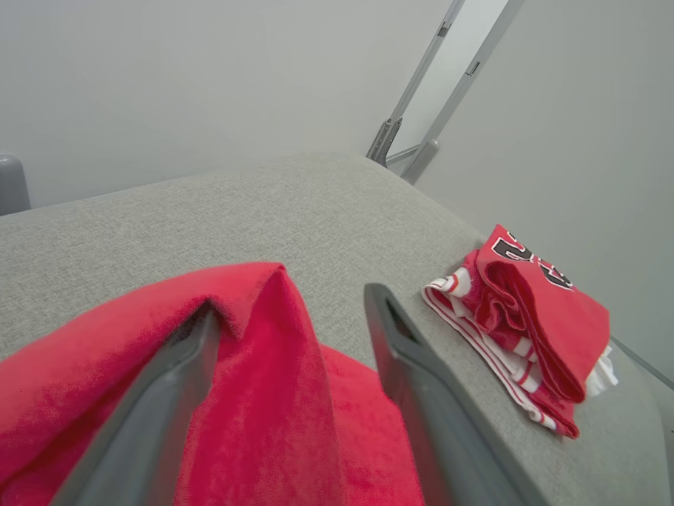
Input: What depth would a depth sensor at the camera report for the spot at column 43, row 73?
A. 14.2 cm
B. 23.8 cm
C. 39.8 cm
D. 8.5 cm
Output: C
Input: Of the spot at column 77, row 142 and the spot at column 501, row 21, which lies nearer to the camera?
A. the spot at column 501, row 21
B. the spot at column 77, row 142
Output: B
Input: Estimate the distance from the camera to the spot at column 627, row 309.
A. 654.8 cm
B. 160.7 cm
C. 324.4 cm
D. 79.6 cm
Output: D
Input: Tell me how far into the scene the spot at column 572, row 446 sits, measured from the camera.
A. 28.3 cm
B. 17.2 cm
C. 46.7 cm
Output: A
